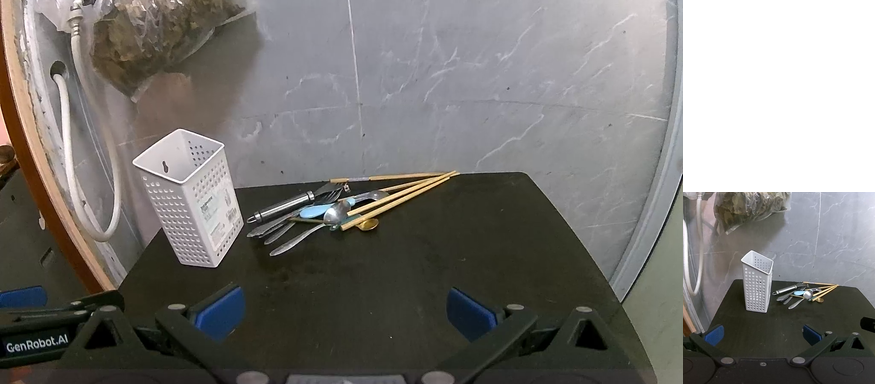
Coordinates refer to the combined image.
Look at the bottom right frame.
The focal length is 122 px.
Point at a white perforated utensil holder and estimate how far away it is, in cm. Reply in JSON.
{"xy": [757, 283], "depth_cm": 33.5}
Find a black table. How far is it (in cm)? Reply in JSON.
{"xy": [778, 327], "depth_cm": 34.6}
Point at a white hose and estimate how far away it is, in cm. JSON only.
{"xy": [687, 255], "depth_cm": 35.4}
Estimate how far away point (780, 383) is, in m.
0.04
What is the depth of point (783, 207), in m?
0.34
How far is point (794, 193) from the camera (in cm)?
35.1
